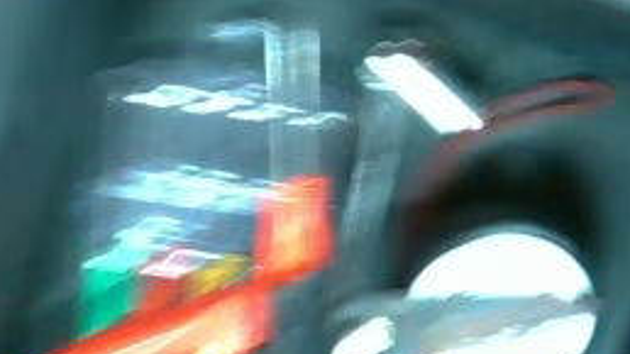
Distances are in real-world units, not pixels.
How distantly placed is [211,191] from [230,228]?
13 millimetres

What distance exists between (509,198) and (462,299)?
47 mm

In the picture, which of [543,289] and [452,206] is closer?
[543,289]

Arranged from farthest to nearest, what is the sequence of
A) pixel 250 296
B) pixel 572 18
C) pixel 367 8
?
pixel 367 8
pixel 250 296
pixel 572 18

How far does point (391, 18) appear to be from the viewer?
235mm

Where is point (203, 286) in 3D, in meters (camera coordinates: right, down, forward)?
(-0.032, 0.032, 0.227)

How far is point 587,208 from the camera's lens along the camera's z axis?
0.237 metres

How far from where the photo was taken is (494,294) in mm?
202

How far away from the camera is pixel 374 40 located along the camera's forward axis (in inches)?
9.27

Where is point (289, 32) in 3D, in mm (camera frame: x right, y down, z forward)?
(-8, -42, 236)

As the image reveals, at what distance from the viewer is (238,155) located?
0.237m

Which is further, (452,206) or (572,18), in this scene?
(452,206)

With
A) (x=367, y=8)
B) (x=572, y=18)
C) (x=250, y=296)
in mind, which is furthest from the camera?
(x=367, y=8)

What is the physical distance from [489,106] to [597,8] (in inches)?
2.85

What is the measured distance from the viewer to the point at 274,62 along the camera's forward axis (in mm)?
236

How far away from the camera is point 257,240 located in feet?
0.774

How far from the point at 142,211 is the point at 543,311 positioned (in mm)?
118

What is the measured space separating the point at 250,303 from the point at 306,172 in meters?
0.048

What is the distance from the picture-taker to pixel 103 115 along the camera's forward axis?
23.5cm

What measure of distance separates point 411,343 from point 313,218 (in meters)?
0.048

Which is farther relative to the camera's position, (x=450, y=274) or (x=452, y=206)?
(x=452, y=206)

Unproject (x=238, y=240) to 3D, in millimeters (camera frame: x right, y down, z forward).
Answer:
(-22, 19, 231)

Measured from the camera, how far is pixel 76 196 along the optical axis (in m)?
0.239
